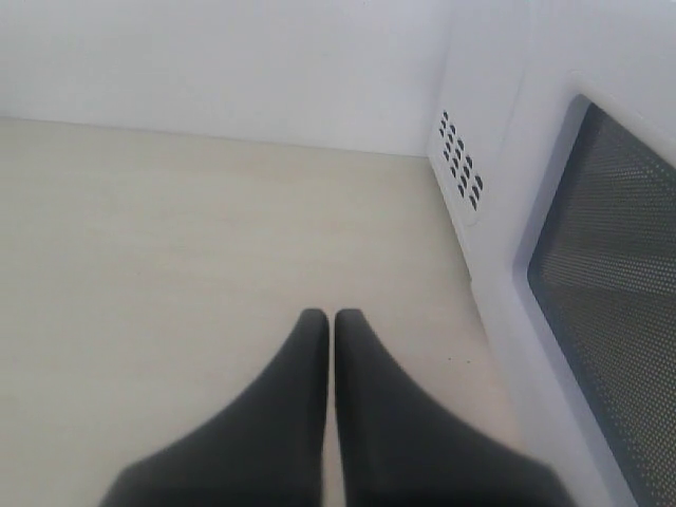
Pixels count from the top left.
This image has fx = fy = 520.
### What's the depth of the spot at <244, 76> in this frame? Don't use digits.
sixty-one centimetres

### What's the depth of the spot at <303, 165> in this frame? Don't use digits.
sixty-three centimetres

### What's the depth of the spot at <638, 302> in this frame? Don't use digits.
twenty-five centimetres

